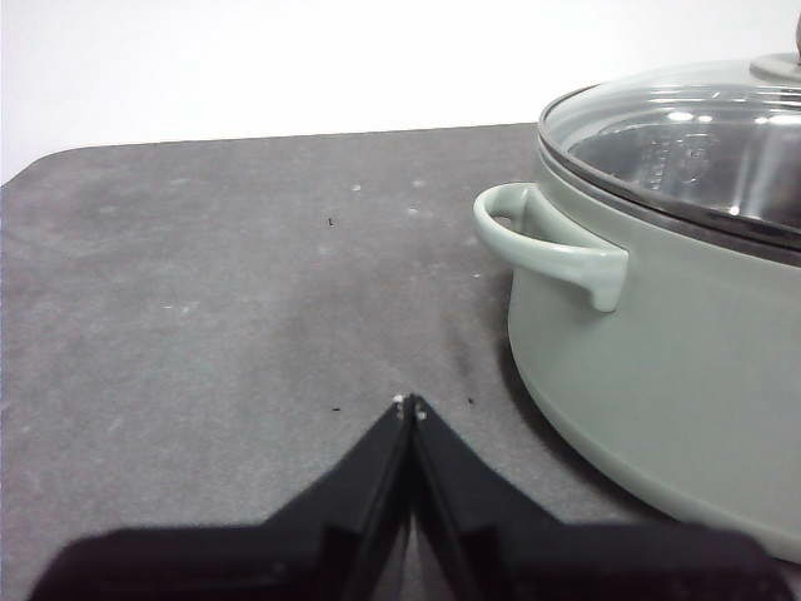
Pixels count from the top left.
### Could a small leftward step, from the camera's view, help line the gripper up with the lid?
no

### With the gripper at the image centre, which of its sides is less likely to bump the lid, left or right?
left

